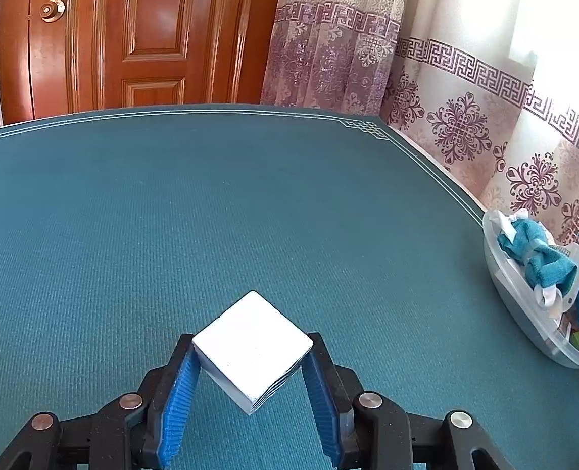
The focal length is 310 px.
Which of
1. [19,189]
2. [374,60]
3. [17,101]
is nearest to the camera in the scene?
[19,189]

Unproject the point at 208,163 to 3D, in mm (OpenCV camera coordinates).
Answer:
(-80, -72, 298)

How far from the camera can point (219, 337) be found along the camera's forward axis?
0.318 ft

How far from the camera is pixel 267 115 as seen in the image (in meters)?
0.441

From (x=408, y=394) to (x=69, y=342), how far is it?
197 millimetres

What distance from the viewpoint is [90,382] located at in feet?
0.390

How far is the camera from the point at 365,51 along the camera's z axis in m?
0.501

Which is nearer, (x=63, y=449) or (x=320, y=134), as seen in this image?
(x=63, y=449)

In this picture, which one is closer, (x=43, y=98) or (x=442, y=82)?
(x=442, y=82)

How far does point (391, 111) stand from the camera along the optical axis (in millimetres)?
592

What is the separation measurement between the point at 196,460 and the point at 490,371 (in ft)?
0.682

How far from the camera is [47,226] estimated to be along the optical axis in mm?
186

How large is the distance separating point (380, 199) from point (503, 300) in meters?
0.166

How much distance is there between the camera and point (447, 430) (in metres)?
0.062

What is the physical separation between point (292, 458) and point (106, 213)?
212 mm

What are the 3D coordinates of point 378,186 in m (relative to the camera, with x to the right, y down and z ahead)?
(0.103, -0.056, 0.344)

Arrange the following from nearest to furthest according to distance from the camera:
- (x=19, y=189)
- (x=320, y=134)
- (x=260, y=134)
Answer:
(x=19, y=189) < (x=260, y=134) < (x=320, y=134)

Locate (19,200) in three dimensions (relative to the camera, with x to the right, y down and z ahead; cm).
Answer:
(-23.8, -3.8, 19.9)

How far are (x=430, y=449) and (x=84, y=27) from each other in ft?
3.278

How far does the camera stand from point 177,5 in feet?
2.151

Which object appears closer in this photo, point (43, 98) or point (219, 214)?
point (219, 214)

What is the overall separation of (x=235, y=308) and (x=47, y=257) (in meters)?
0.160

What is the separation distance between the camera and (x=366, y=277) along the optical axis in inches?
8.89
